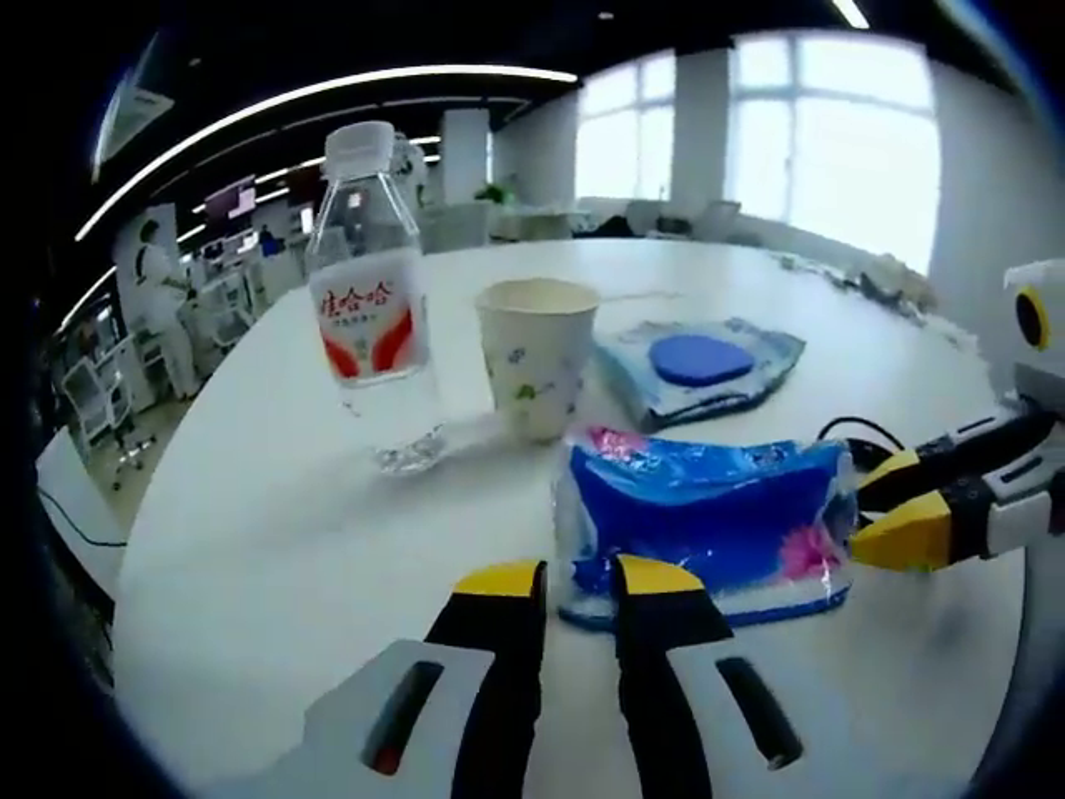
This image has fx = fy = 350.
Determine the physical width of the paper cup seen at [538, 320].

roughly 2.1 in

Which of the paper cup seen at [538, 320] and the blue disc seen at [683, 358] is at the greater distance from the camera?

The blue disc sits farther back.

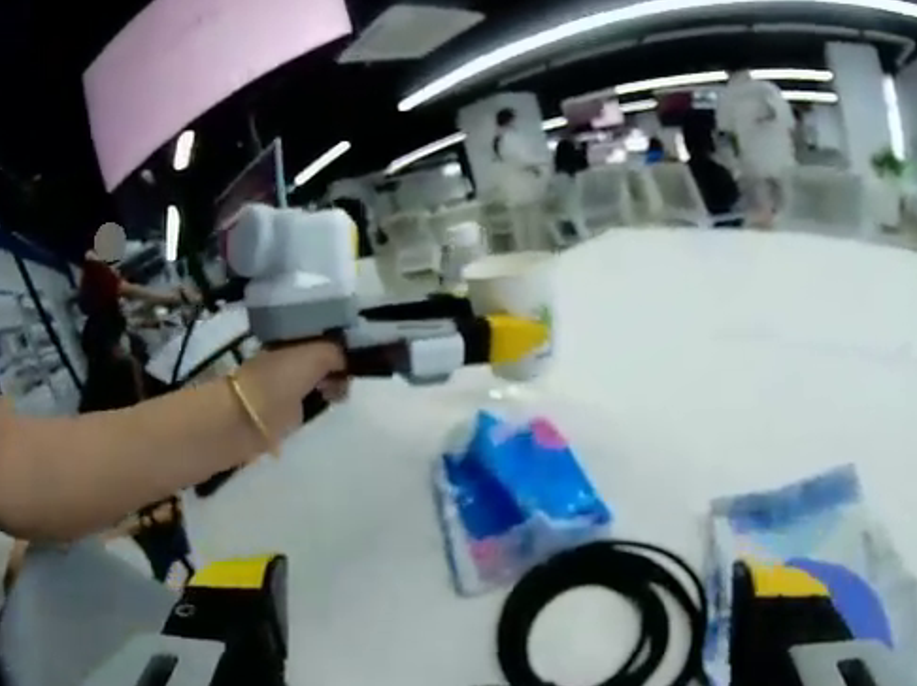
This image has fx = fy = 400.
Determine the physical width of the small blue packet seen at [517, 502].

roughly 4.3 in

